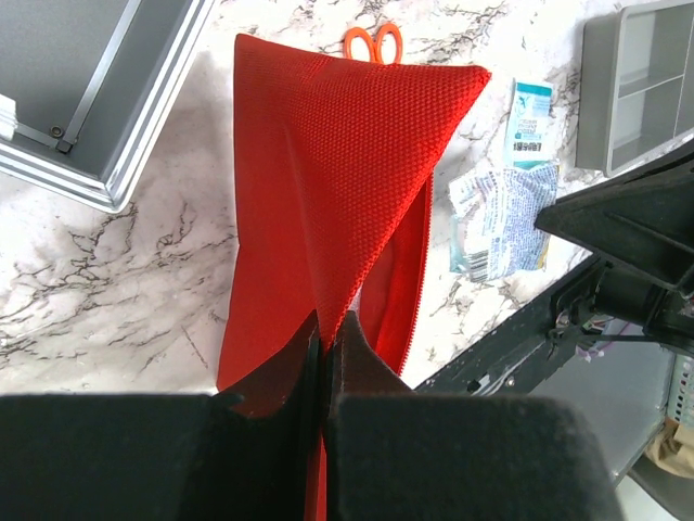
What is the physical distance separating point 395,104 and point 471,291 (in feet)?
0.969

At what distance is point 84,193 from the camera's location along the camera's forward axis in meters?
0.087

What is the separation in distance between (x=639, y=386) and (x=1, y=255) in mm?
909

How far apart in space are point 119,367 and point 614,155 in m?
0.487

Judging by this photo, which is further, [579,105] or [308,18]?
[579,105]

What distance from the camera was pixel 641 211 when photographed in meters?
0.226

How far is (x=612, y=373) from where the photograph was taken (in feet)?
2.131

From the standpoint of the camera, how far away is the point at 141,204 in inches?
8.00

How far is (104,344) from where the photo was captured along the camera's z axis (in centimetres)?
21.0

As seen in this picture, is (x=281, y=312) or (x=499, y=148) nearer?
(x=281, y=312)

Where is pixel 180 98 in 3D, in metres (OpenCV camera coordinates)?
(-0.081, -0.080, 0.201)

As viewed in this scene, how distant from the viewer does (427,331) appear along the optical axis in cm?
35.9

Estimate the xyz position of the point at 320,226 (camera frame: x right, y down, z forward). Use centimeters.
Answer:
(-0.8, -1.1, 11.8)

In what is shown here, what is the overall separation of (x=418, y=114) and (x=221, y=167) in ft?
0.475

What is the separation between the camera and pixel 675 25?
44.0cm

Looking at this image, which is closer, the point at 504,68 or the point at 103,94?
the point at 103,94

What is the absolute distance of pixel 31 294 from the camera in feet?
0.613

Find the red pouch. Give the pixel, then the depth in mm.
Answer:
(325, 163), 118 mm
